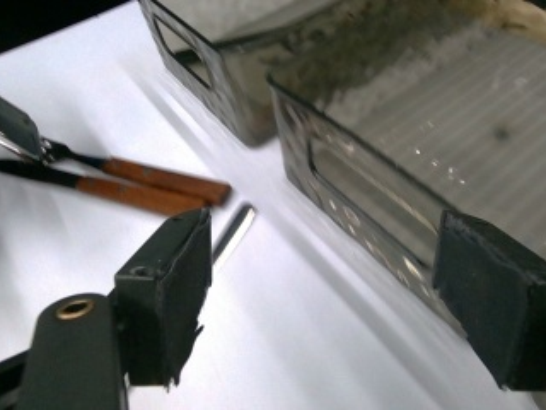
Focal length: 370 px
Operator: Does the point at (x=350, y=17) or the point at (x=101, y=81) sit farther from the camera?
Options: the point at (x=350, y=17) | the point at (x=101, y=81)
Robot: the point at (x=101, y=81)
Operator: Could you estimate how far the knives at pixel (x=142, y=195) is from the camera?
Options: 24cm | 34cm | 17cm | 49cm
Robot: 24cm
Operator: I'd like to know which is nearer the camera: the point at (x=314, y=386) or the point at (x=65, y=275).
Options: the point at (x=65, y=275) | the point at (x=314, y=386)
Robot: the point at (x=314, y=386)
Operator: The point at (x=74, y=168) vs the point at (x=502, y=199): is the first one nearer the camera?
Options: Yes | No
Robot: No
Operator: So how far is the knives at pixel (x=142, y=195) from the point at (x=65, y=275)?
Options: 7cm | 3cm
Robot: 7cm
